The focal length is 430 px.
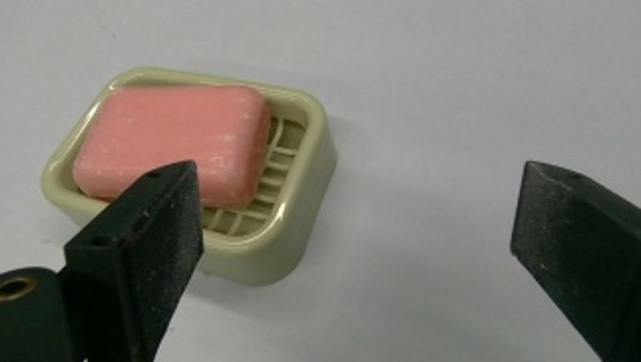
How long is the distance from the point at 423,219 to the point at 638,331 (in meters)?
0.127

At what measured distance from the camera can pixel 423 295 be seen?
0.179 metres

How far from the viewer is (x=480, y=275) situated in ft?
0.589

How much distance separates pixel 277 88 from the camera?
20.4 cm

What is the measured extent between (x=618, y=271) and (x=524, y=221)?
0.025m

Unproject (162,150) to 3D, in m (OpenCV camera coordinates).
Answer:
(-0.065, -0.013, 0.177)

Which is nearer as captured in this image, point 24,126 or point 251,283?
point 251,283

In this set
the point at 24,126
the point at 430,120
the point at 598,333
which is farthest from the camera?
the point at 24,126

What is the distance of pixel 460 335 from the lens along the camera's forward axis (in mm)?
169

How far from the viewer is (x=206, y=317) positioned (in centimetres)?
18.6

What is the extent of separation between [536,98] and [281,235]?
5.89 inches

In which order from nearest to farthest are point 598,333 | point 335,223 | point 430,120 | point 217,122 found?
point 598,333 < point 217,122 < point 335,223 < point 430,120

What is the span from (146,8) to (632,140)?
310mm

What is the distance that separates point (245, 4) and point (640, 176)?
249 mm

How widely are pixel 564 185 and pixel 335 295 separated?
0.387 feet

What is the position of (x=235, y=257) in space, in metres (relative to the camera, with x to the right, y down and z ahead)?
(-0.033, 0.030, 0.168)

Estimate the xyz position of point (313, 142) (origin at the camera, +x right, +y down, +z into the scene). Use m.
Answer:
(-0.003, -0.017, 0.186)

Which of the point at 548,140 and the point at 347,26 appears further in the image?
the point at 347,26

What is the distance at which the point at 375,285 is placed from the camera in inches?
7.23

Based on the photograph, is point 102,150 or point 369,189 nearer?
point 102,150

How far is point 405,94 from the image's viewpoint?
23.3cm

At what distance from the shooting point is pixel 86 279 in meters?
0.067

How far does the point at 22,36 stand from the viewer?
31.2cm
